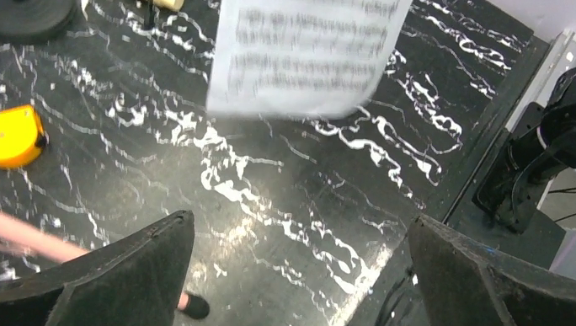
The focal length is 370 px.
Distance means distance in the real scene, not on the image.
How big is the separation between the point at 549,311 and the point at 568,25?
0.70 metres

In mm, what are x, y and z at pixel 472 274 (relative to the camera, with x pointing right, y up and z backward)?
(48, -29, -91)

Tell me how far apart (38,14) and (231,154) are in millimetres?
284

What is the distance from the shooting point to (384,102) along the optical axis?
0.47m

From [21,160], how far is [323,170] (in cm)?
31.1

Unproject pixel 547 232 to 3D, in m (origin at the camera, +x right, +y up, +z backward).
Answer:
(0.317, -0.085, -0.421)

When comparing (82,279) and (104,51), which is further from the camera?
(104,51)

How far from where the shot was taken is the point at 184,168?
40.1cm

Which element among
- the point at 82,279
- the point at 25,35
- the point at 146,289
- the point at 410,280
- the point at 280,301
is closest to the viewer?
the point at 82,279

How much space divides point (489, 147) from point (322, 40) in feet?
0.90

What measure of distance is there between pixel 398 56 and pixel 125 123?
368mm

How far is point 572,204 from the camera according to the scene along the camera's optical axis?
0.44 m

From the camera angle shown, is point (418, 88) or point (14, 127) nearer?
point (14, 127)

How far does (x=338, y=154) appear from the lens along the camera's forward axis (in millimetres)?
432

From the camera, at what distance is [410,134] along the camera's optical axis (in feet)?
1.51

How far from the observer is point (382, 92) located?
0.48 meters

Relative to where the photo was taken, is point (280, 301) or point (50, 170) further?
point (50, 170)

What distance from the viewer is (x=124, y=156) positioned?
399 mm

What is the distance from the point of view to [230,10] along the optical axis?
0.996ft

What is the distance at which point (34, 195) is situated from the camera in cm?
36.9

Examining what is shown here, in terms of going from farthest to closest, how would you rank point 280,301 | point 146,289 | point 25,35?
point 25,35, point 280,301, point 146,289

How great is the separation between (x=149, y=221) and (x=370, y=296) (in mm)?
239

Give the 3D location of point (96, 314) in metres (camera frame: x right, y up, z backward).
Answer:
(-0.043, -0.034, -0.082)
